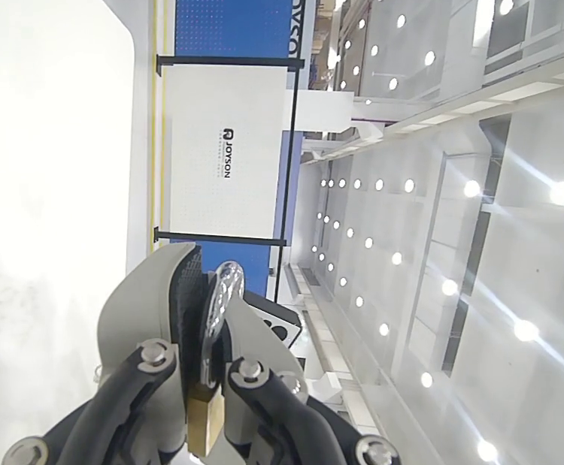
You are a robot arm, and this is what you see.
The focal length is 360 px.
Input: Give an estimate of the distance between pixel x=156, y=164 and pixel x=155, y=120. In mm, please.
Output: about 356 mm
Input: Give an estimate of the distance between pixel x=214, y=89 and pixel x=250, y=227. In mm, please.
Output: about 1176 mm
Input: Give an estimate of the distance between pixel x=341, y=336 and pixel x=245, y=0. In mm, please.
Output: about 7138 mm
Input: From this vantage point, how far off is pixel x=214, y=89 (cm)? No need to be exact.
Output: about 302 cm
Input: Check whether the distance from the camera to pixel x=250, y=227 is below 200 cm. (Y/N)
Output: N
